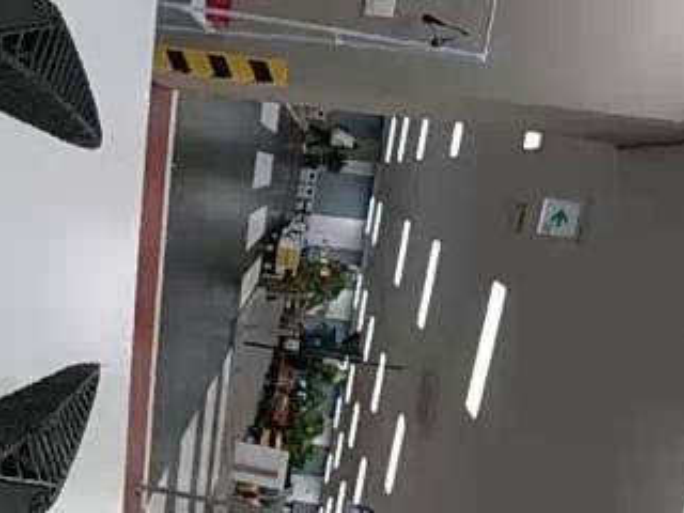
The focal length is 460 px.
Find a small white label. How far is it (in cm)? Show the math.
Pixel: (561, 210)
Edge pixels: (541, 215), (579, 221)
Span in the image = √((579 - 541)² + (221 - 215)²) = 38 px
Physical span ≈ 23.6 cm
Depth = focal length · physical span / span in the image = 460 · 23.6 / 38 = 285.7 cm
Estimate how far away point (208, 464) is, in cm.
579.9
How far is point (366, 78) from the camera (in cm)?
201.1
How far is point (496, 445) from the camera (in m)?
3.849
